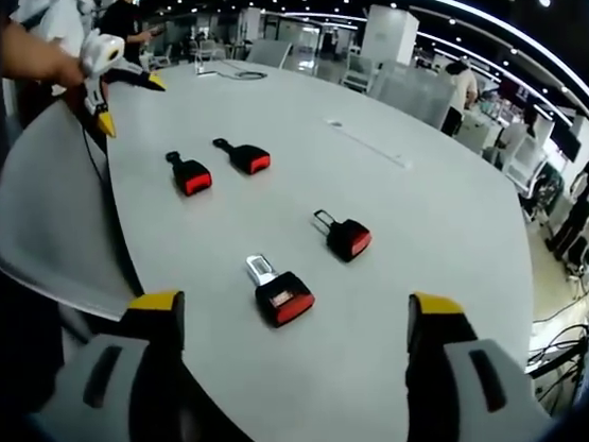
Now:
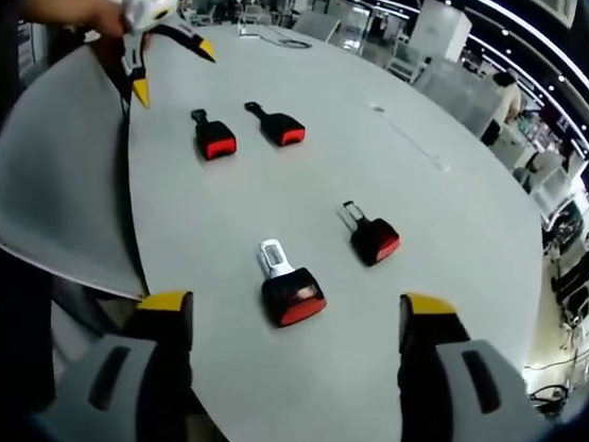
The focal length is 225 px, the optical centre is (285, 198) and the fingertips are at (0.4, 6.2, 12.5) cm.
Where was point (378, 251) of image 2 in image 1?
[352, 246]
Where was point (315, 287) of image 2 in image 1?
[303, 286]
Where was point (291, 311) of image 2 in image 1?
[284, 310]
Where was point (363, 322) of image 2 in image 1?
[352, 311]
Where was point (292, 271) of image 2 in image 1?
[279, 276]
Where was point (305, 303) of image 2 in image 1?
[296, 301]
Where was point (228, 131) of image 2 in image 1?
[202, 167]
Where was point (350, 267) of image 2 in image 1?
[330, 265]
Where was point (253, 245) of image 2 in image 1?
[240, 262]
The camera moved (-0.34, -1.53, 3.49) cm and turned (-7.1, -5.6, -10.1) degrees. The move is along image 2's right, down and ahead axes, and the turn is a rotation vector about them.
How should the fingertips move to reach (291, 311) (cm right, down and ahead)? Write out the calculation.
In image 1: (284, 310)
Lens distortion: small
Without the rotation = (284, 310) rotated by (7.1, 5.6, 10.1) degrees = (289, 277)
Parallax in y = 277 - 311 = -34 px
Pixels from centre = 277 - 198 = 79 px
Depth = (focal length × move down - pixels from centre × move ahead) / parallax = (225 × (-1.53) - 79 × 3.49) / (-34) = (-344.25 - 275.71) / (-34) = -619.96 / (-34) = 18.2 cm
Right of the camera ≈ 0.5 cm
Down from the camera ≈ 10.1 cm
Offset = (right, down, depth) - fingertips = (0.5, 10.1, 18.2) - (0.4, 6.2, 12.5) = (0.1, 3.9, 5.7) cm
Between the fingers? no
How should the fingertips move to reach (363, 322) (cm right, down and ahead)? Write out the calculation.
In image 1: (352, 311)
Lens distortion: too large to triangulate
Estimated depth ≈ 19.8 cm
Right of the camera ≈ 8.1 cm
Down from the camera ≈ 12.9 cm
Offset = (right, down, depth) - fingertips = (8.1, 12.9, 19.8) - (0.4, 6.2, 12.5) = (7.7, 6.7, 7.3) cm
Between the fingers? no
